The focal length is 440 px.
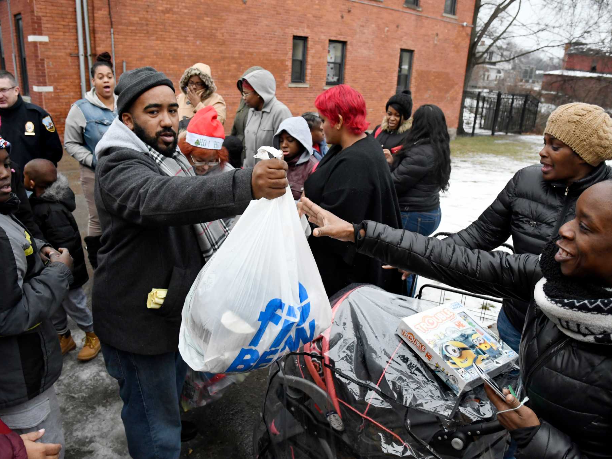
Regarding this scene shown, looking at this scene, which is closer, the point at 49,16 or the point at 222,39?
the point at 49,16

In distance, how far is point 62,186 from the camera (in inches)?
128

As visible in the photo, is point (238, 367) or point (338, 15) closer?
point (238, 367)

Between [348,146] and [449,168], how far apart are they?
1.83 m

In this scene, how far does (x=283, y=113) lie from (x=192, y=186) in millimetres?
3250

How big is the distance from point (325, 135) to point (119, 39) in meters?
9.65

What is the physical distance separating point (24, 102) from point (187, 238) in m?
3.42

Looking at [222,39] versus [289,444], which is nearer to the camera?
[289,444]

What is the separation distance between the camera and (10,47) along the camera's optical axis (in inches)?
485

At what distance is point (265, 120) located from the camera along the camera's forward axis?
458 centimetres

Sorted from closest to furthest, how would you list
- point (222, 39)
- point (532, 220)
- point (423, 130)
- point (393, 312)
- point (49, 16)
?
1. point (393, 312)
2. point (532, 220)
3. point (423, 130)
4. point (49, 16)
5. point (222, 39)

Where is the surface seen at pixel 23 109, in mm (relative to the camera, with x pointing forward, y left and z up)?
(4136, 2680, 1139)

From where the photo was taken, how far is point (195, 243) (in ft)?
6.31

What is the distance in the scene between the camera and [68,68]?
9.90 metres

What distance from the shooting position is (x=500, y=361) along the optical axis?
1.65 metres

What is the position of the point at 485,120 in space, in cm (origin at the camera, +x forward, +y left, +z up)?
(2226, -890, 539)

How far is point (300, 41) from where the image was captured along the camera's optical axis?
14.7 metres

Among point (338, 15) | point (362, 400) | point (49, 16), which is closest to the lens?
point (362, 400)

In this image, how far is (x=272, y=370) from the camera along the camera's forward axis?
6.13ft

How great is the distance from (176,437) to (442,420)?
130 centimetres

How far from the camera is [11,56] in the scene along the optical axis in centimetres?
1241

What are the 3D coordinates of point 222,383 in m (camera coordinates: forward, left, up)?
(2.72, 0.51, -0.95)

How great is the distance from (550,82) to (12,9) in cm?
2663
